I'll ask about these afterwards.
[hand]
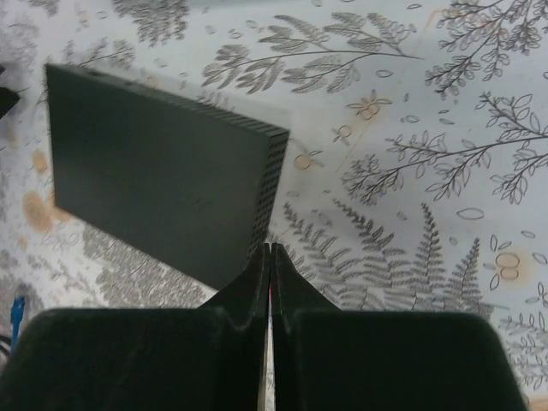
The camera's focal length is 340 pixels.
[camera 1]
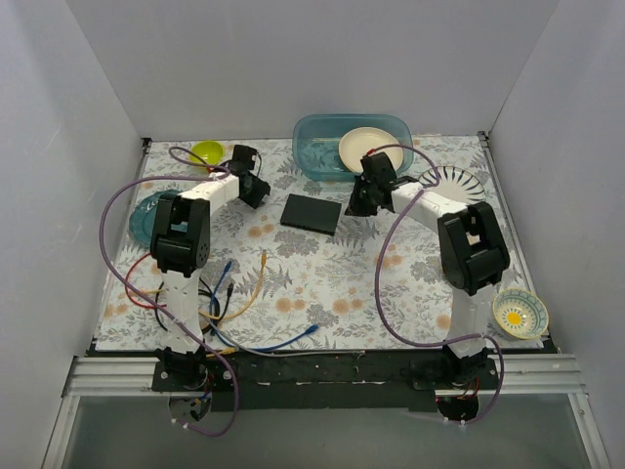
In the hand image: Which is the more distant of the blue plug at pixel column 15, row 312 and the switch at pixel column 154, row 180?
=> the blue plug
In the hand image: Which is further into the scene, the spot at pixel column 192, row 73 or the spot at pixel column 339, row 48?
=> the spot at pixel column 192, row 73
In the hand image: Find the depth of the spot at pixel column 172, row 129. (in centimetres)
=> 17.6 cm
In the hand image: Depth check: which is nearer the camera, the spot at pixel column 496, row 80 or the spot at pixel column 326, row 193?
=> the spot at pixel column 496, row 80
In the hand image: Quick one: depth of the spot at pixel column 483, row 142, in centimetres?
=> 14.1 cm
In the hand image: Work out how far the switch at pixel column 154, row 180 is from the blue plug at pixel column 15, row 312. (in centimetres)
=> 29.7 cm
